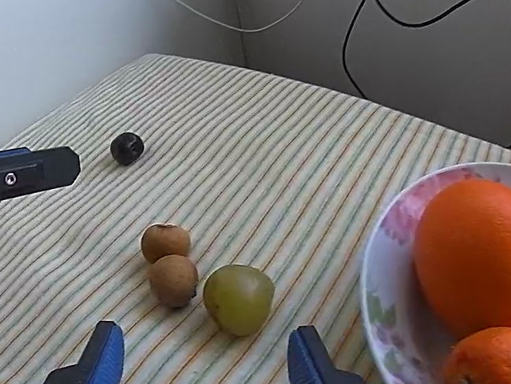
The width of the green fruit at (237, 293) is 3.3 centimeters.
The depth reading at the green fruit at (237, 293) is 18.8 centimeters.
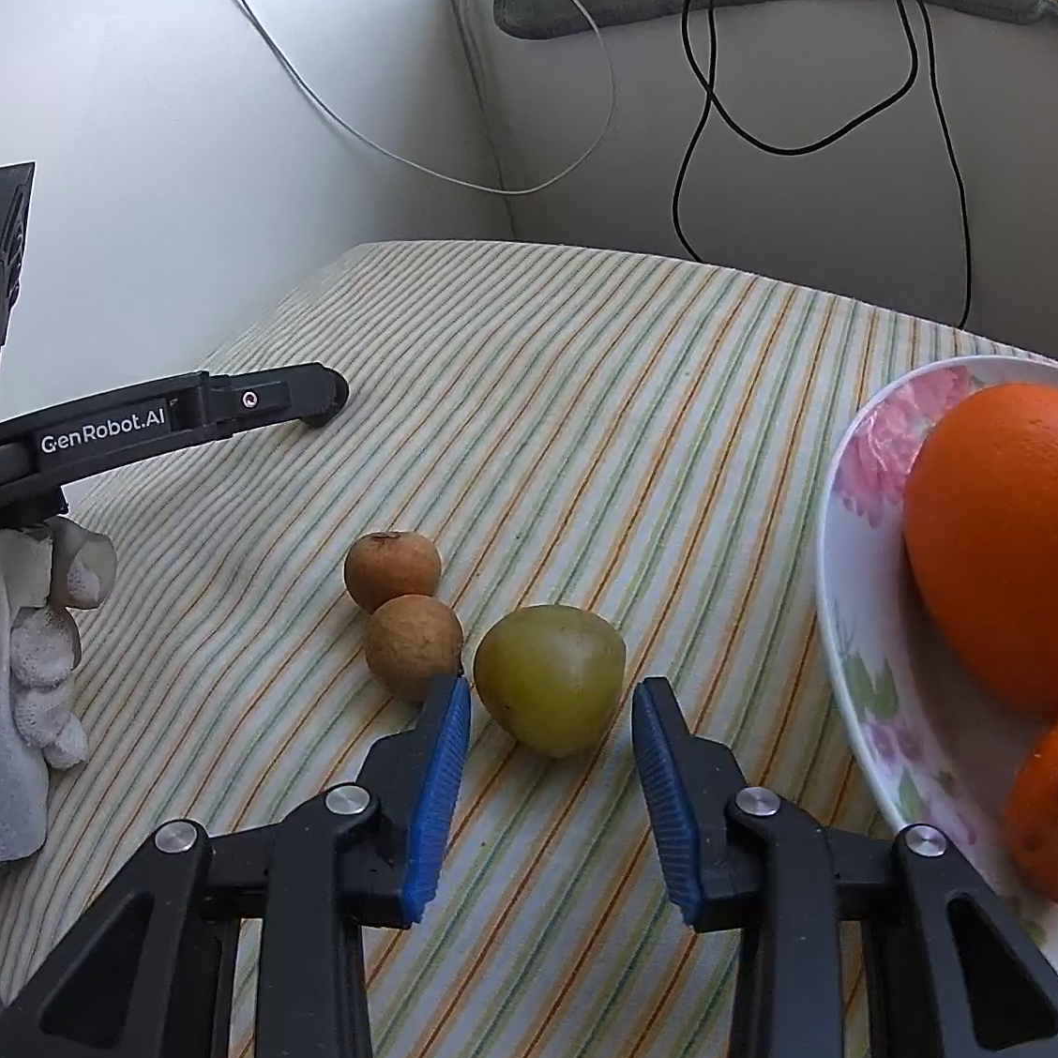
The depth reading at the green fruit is 11.5 centimeters.
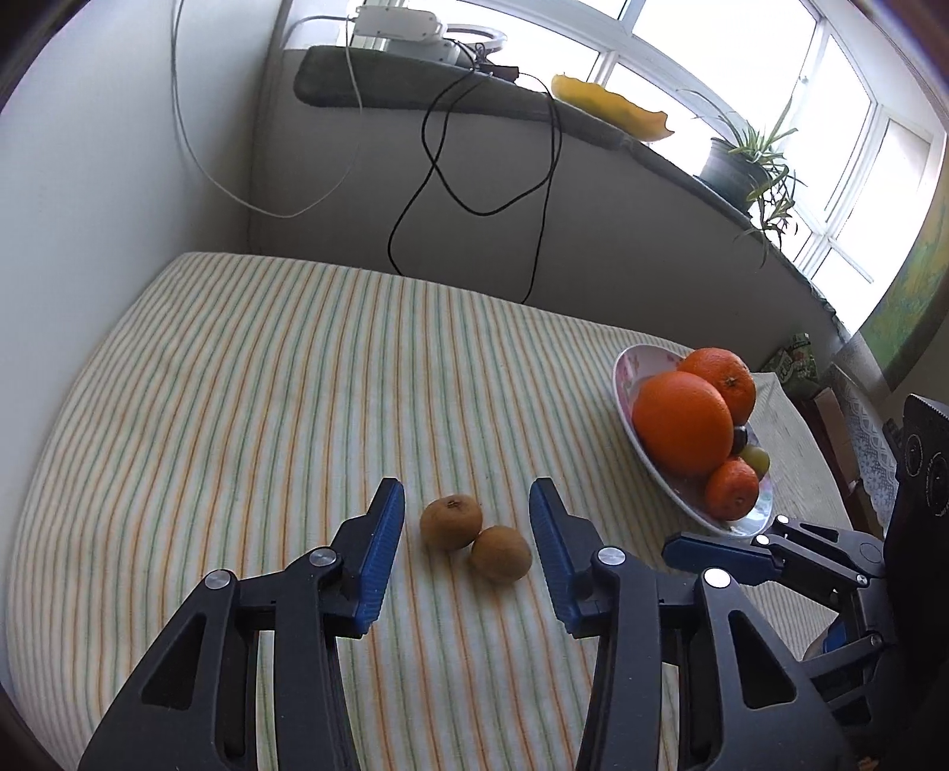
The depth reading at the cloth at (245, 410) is 16.5 centimeters.
